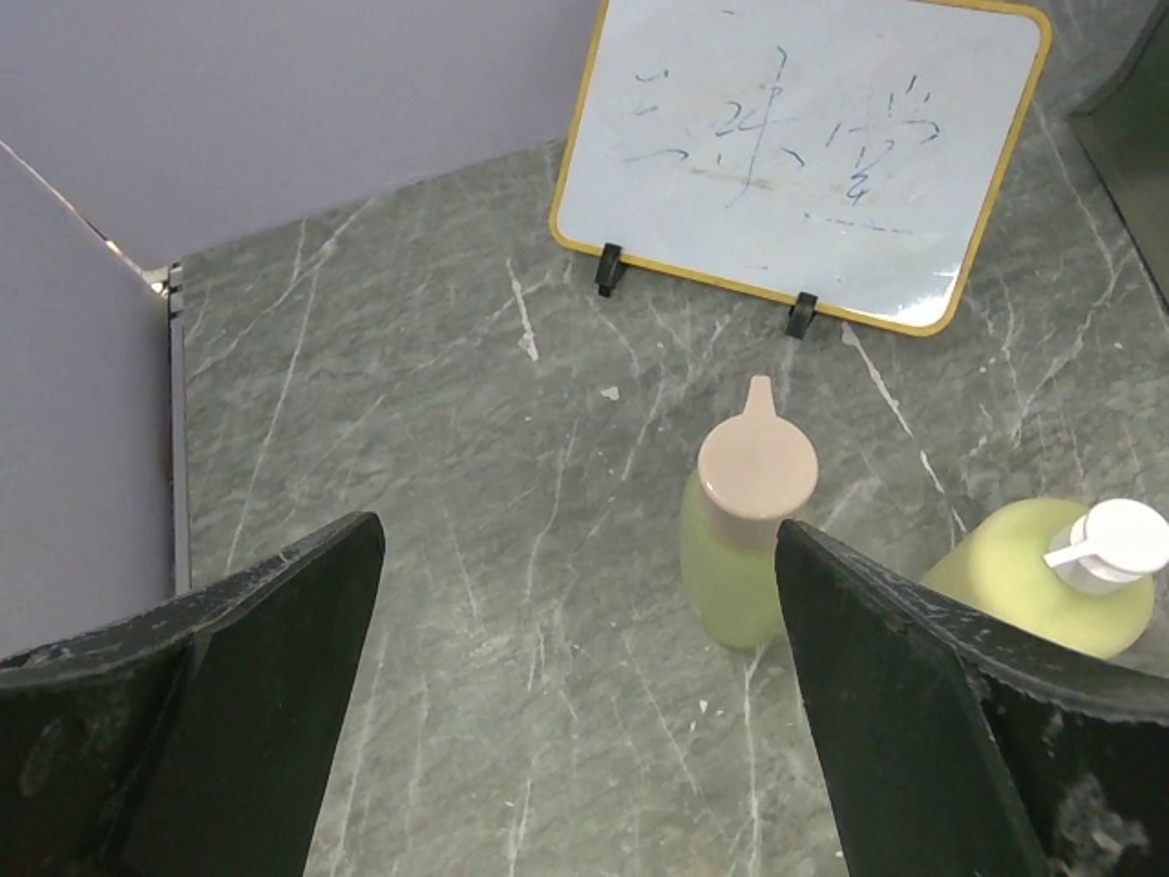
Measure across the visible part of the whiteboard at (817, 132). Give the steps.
True size ~ 29.7 cm
Endpoints: (584, 74), (999, 178)
Apparent size = sqrt((999 - 584)**2 + (178 - 74)**2) = 428 px
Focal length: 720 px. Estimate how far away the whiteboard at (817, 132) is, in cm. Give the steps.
Depth = focal length * true size / apparent size = 720 * 29.7 / 428 = 50.0 cm
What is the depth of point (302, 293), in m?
0.602
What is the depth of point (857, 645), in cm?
10.5
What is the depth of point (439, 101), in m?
0.586
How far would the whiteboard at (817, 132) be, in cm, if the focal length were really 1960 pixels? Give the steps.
Depth = focal length * true size / apparent size = 1960 * 29.7 / 428 = 136.0 cm
